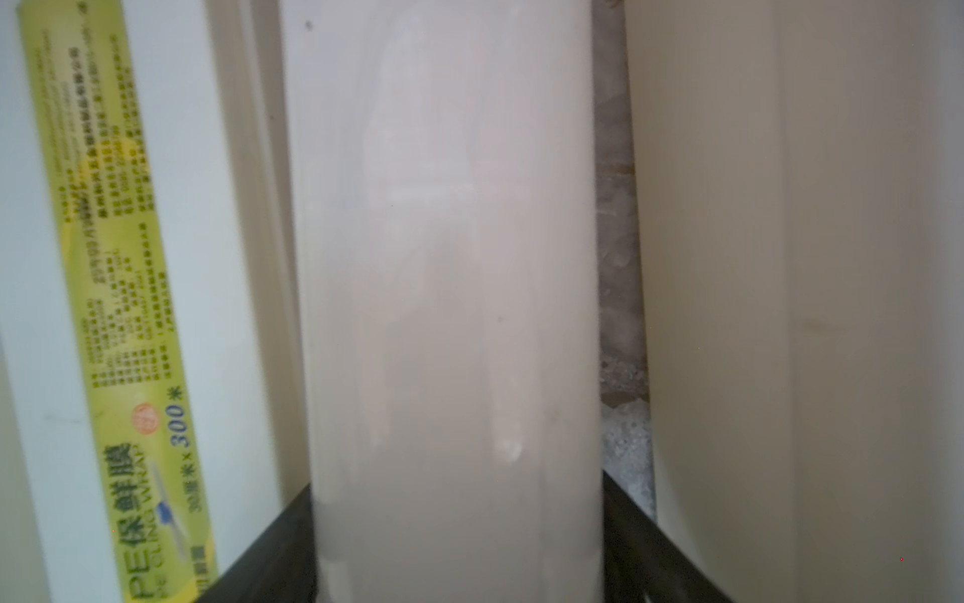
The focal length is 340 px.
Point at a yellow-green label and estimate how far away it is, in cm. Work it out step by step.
Pixel: (75, 38)
Endpoints: (71, 307), (169, 290)
Span in the image = √((169 - 71)² + (307 - 290)²) = 99 px
True span ≈ 2.5 cm
Depth = focal length · true span / span in the image = 340 · 2.5 / 99 = 8.6 cm
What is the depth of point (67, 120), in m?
0.082
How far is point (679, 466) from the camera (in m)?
0.118
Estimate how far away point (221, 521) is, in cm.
8.6
